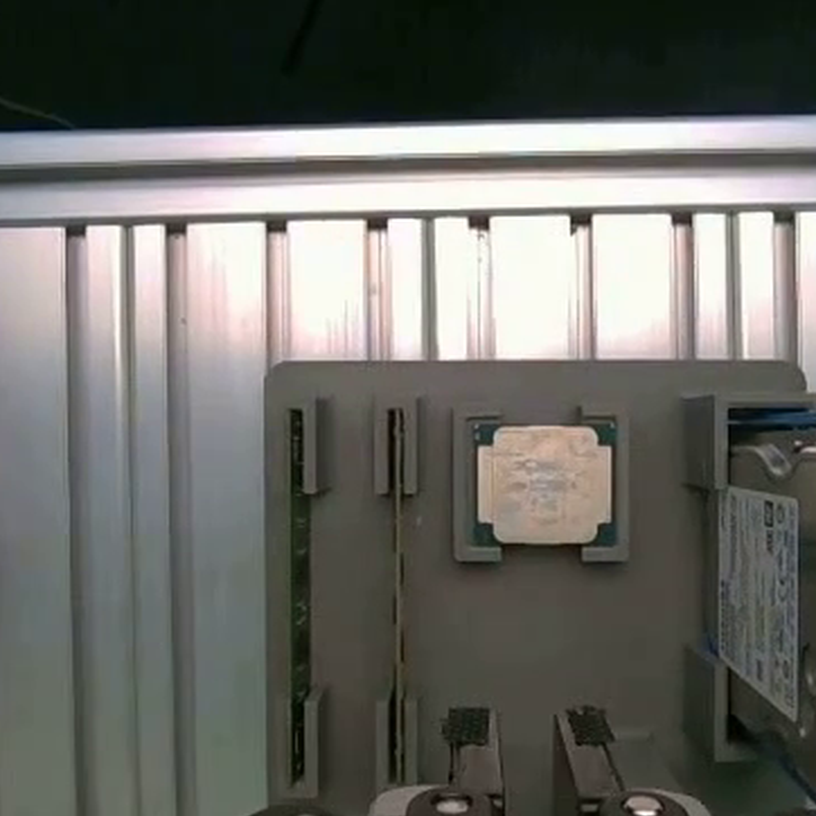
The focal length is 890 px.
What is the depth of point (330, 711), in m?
0.337
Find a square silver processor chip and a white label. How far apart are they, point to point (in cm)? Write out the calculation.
Square silver processor chip: pixel (546, 476), depth ≈ 32.3 cm
White label: pixel (756, 521), depth ≈ 27.5 cm
Offset across the image ≈ 6.1 cm
Depth offset = 32.3 - 27.5 = 4.8 cm
Straight-line distance = √(offset across the image² + depth offset²) = √(6.1² + 4.8²) = 7.8 cm
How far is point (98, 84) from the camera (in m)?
1.167
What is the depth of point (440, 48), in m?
1.138
